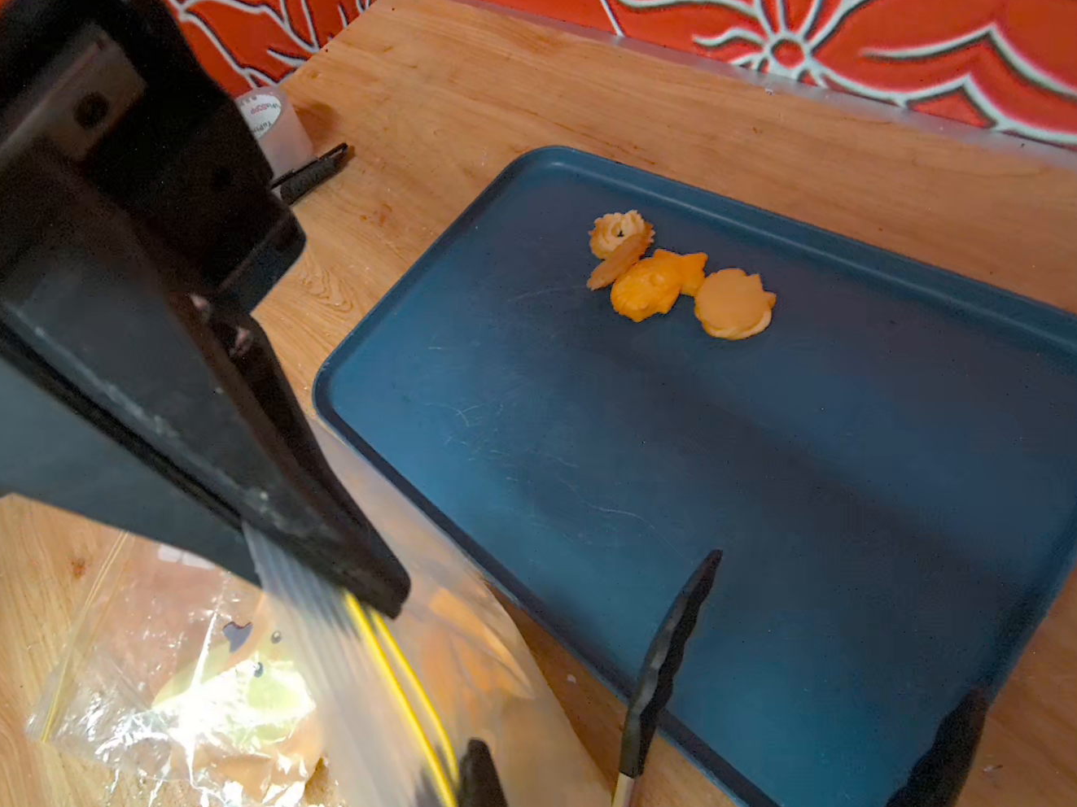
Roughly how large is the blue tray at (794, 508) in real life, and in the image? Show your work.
Physical span ≈ 40.4 cm
Edges: (498, 176), (1013, 667)
Span in pixels = √((1013 − 498)² + (667 − 176)²) = 712 px
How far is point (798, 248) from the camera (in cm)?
33.4
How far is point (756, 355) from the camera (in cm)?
31.1
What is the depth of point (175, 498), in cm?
9.6
